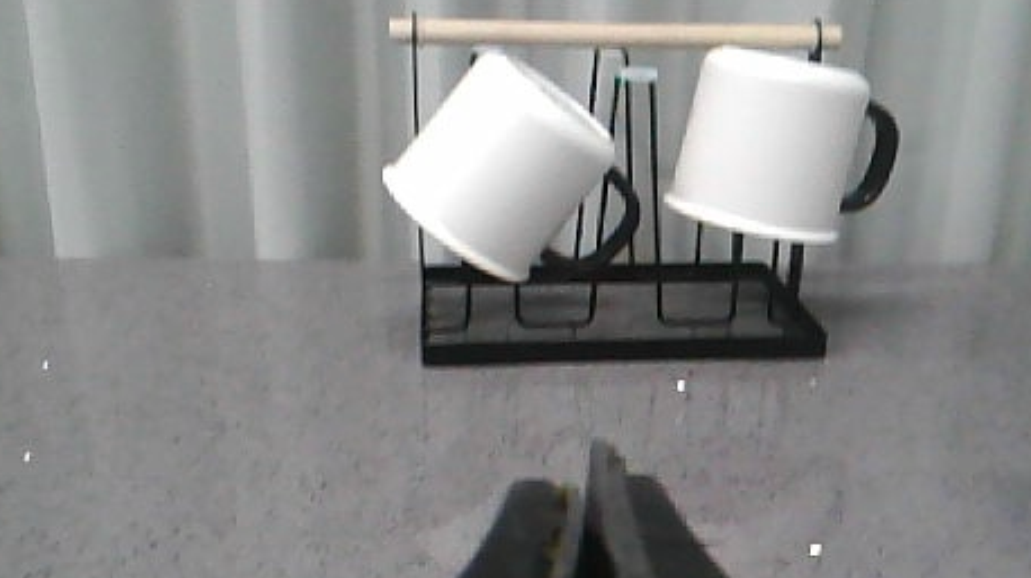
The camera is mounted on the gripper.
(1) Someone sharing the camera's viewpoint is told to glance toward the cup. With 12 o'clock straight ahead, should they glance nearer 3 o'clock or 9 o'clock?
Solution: 3 o'clock
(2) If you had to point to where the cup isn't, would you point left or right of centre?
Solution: left
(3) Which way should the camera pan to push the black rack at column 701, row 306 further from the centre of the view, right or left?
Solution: left
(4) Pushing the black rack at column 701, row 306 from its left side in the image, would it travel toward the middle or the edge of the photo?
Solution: the edge
